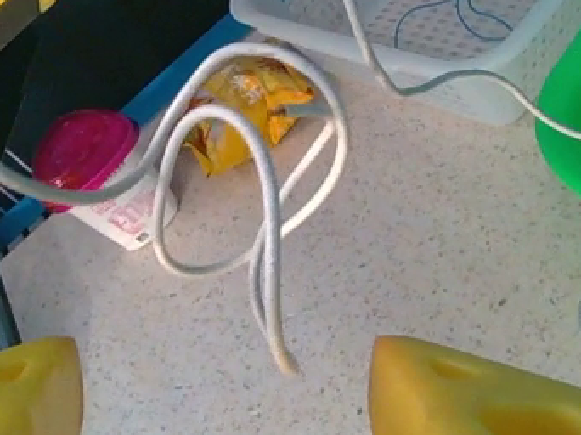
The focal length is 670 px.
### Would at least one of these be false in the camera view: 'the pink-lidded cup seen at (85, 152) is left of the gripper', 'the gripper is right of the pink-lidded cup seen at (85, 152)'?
No

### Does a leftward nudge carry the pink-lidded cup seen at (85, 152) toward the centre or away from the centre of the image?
Away from the centre

